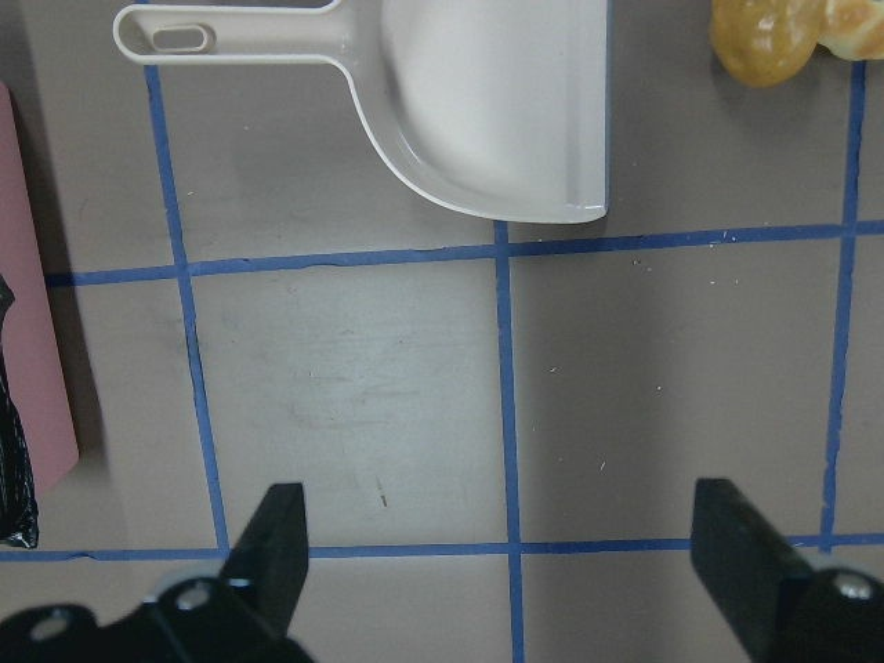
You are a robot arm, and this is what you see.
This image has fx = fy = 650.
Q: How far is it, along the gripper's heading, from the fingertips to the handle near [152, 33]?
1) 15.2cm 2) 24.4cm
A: 2
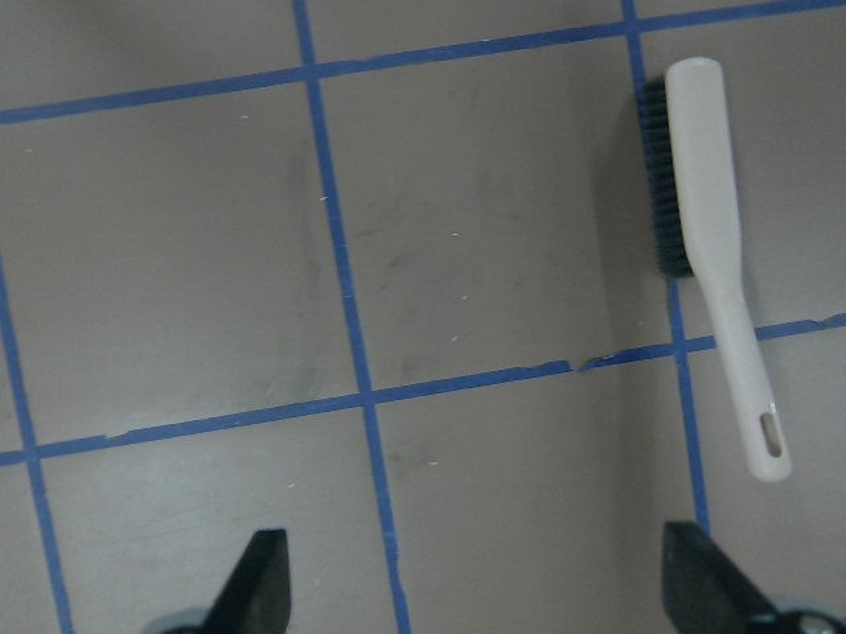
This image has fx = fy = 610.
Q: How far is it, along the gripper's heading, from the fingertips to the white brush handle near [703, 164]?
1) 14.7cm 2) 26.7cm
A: 2
